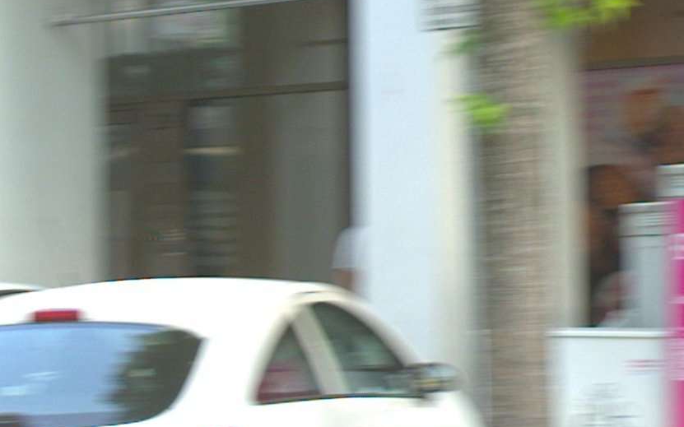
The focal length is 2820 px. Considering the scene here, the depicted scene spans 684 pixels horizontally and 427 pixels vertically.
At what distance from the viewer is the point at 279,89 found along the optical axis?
24055 mm

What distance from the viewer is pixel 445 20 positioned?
14.1m

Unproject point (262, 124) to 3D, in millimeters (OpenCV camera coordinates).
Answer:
(-678, -746, 23882)

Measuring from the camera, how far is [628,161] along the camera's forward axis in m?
18.2

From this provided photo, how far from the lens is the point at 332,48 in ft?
80.4

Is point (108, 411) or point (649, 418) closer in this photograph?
point (108, 411)

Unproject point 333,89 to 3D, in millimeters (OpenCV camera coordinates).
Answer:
(-73, -1067, 24451)

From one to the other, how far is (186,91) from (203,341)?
13627mm

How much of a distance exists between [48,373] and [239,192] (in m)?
13.7

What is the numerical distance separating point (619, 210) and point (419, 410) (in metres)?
7.25

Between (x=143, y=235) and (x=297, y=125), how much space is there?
295cm

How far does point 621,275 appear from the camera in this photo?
1830 centimetres

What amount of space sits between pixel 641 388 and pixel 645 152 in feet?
18.9

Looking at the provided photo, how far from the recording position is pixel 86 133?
1761cm

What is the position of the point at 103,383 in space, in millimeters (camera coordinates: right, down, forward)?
(-867, 615, 10224)

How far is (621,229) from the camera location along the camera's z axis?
60.2 ft

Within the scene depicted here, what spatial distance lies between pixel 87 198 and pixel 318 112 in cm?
698

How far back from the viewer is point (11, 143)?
56.5ft

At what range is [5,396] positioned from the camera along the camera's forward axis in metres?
10.7
